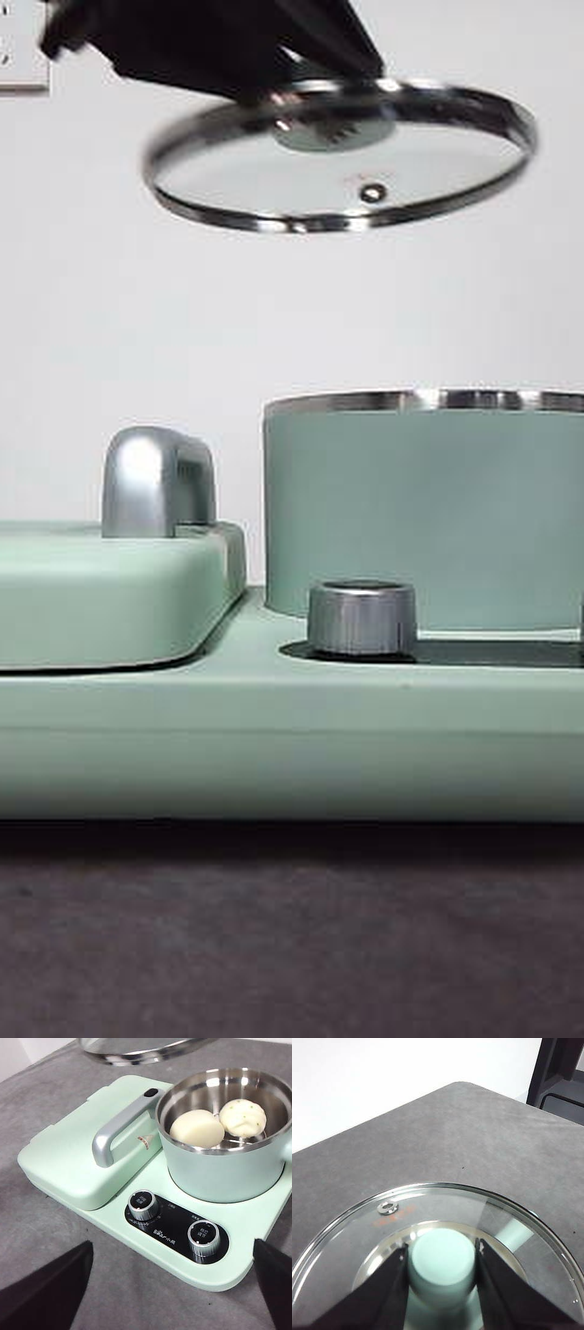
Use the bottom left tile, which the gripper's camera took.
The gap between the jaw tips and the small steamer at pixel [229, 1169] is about 17.1 centimetres.
